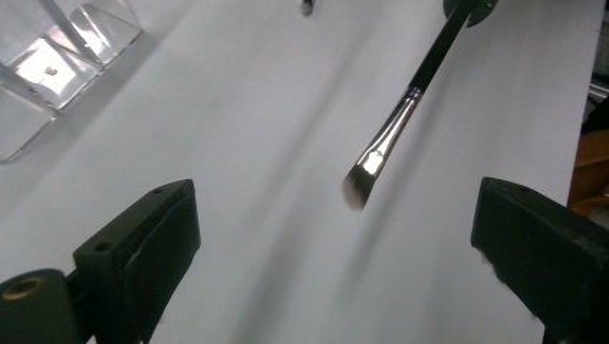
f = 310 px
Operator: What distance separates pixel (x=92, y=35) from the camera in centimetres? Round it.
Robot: Its depth is about 20 centimeters.
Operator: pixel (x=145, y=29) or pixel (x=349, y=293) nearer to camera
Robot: Pixel (x=349, y=293).
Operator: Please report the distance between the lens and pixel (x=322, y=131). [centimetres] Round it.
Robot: 20 centimeters from the camera.
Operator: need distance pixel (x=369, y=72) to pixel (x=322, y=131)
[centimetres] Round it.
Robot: Roughly 6 centimeters in a straight line.
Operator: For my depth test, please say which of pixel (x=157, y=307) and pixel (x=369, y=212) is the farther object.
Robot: Pixel (x=369, y=212) is deeper.
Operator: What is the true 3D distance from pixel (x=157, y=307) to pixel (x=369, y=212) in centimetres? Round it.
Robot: Around 13 centimeters, point to point.
